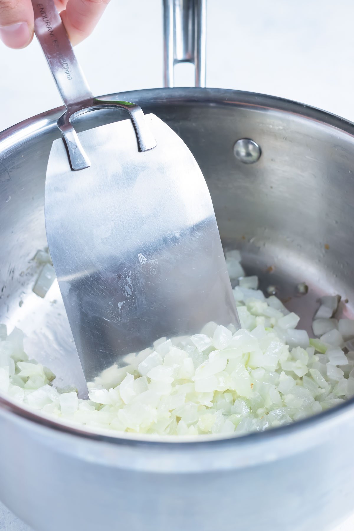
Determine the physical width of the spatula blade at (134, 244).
7.8 cm wide.
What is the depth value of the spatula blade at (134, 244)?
It's roughly 35.6 cm from the lens.
